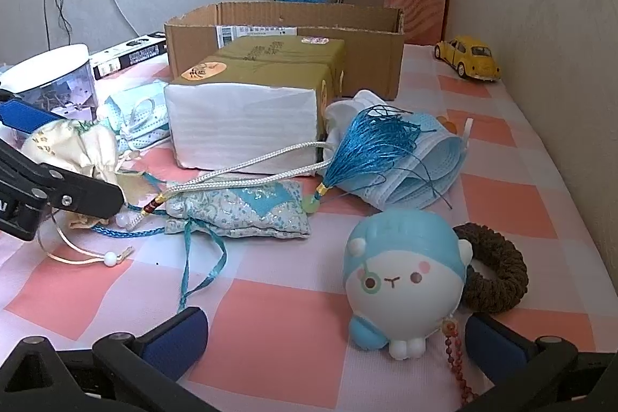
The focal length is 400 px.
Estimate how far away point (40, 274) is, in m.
0.168
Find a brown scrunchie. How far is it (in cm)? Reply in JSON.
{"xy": [502, 275], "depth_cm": 16.6}
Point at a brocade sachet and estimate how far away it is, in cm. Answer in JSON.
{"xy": [238, 213], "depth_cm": 18.6}
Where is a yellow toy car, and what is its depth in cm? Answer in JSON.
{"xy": [470, 59], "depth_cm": 42.1}
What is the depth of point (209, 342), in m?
0.149
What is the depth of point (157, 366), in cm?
9.6
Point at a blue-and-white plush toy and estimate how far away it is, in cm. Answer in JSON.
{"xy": [402, 277], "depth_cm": 12.9}
